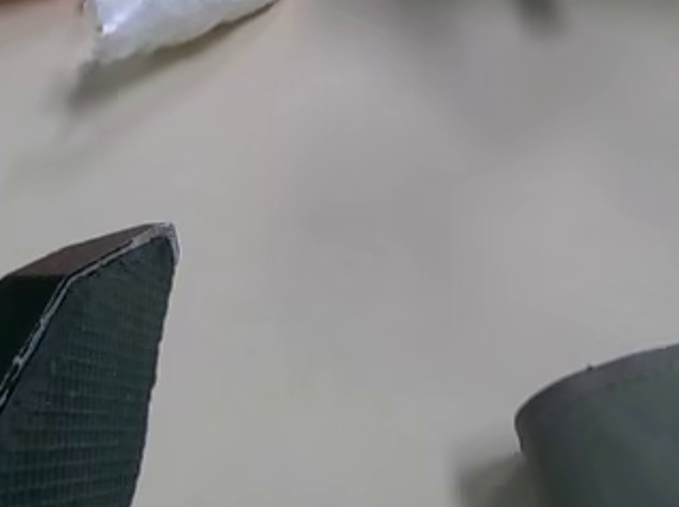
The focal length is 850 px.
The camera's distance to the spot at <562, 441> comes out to eighteen centimetres.
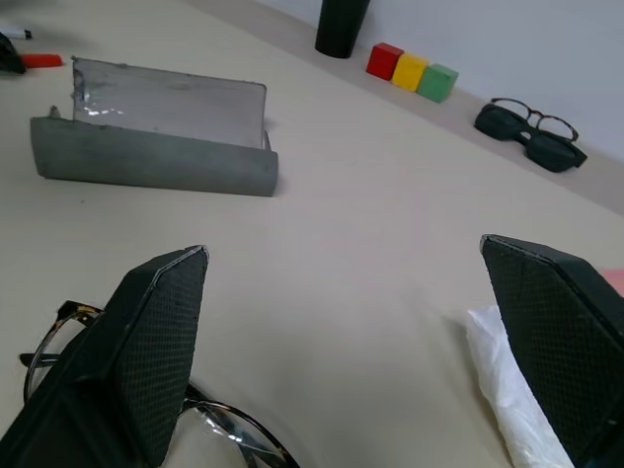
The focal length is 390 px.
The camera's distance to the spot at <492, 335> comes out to twenty centimetres.
